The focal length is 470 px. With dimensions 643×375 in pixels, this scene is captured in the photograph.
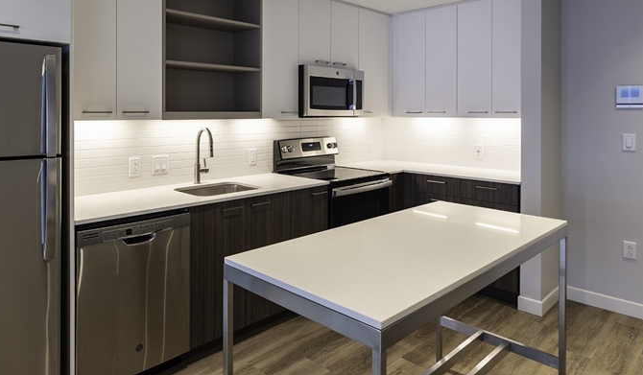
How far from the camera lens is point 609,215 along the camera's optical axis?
3.78m

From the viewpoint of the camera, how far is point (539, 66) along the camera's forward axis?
3.52 m

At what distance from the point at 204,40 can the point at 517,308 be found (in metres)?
3.08

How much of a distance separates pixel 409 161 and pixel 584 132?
161 cm

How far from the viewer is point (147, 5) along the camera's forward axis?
260 cm

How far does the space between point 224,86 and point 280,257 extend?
2135 mm

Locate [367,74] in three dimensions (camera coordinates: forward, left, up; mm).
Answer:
(4376, -410, 1064)

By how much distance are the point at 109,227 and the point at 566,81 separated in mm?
3486

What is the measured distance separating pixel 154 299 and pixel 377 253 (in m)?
1.31

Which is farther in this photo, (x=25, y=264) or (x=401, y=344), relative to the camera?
(x=401, y=344)

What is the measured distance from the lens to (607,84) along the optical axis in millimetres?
3657

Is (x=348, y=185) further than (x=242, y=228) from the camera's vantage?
Yes

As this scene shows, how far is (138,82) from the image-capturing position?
2.59 meters

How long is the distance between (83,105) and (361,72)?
2.55 meters

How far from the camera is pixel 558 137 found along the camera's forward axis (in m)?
3.86

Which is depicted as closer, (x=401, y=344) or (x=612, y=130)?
(x=401, y=344)

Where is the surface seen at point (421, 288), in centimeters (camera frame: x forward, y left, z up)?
(147, -29, -29)

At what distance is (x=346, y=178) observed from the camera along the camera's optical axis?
12.0ft

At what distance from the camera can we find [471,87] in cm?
414

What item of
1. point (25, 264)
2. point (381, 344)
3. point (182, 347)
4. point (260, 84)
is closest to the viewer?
point (381, 344)

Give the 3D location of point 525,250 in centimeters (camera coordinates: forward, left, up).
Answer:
(199, -79, -24)

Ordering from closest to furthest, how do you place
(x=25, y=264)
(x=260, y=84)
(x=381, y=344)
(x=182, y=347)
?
(x=381, y=344)
(x=25, y=264)
(x=182, y=347)
(x=260, y=84)

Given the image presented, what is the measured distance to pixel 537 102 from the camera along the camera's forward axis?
3542 mm
